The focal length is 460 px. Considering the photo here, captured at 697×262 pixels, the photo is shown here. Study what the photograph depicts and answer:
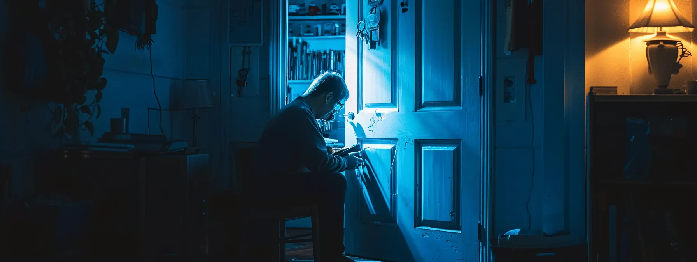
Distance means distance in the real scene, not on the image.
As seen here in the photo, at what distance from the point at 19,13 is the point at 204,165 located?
1.10 m

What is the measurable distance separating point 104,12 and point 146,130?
883 mm

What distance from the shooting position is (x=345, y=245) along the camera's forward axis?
286cm

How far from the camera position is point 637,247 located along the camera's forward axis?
212cm

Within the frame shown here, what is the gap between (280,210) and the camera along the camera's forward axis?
2186 millimetres

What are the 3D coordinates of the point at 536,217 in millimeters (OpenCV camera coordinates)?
(969, 447, 2375)

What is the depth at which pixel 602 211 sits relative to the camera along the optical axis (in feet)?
7.18

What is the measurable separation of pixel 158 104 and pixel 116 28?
81 centimetres

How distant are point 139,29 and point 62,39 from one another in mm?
653

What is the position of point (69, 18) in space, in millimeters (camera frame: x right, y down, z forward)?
(-1242, -499, 2045)

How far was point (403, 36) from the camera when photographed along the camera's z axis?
105 inches

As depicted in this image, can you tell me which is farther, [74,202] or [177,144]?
[177,144]

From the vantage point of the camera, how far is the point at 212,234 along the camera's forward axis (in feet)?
7.57

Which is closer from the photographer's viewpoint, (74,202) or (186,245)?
(74,202)

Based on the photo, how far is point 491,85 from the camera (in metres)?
2.39

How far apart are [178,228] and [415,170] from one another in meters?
1.29

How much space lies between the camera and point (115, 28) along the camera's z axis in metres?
2.34

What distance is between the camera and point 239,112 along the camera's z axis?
11.0ft

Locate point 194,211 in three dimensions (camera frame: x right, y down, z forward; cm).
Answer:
(-80, 42, 239)

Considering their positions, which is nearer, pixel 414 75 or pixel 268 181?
pixel 268 181

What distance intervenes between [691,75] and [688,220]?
769mm
